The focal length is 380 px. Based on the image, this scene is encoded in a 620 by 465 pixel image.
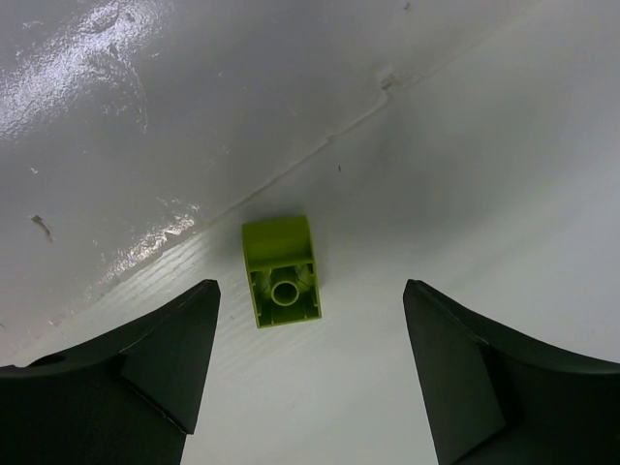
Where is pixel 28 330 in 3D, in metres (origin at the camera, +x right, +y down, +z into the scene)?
(-0.141, 0.046, 0.184)

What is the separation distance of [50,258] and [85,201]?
33mm

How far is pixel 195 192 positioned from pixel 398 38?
4.41 inches

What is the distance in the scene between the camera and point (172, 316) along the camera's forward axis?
10.6cm

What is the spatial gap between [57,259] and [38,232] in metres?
0.01

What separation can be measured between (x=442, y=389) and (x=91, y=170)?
161 millimetres

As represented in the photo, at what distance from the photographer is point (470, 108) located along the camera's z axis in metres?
0.18

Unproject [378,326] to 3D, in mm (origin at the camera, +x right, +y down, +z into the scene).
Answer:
(34, 51, 215)

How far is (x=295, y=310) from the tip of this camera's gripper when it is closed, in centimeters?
4.0

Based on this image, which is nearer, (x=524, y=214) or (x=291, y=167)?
(x=291, y=167)

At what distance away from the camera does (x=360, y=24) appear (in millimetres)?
159

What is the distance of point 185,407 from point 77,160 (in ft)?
0.38

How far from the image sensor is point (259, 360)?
211 mm

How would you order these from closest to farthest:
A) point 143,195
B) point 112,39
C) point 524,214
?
1. point 112,39
2. point 143,195
3. point 524,214

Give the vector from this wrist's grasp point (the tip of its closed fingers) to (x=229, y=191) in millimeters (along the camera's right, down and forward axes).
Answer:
(-38, -43, 27)

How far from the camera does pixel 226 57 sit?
0.16 metres

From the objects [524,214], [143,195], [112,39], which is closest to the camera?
[112,39]

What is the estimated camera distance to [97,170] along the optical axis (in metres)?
0.16

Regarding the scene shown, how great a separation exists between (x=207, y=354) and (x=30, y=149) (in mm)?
113

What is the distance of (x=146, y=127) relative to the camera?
16.1 cm

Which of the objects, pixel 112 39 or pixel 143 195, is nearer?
pixel 112 39

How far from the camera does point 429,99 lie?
6.95 inches

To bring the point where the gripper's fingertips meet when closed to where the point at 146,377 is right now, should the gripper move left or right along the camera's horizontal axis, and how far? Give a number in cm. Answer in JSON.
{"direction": "left", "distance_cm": 3.6}

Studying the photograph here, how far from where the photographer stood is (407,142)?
18.2 cm

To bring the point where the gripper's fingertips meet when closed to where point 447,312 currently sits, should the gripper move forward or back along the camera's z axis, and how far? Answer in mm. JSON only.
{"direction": "back", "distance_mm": 39}

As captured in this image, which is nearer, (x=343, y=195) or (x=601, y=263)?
(x=343, y=195)

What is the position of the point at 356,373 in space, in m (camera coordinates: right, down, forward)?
(0.023, 0.080, 0.223)
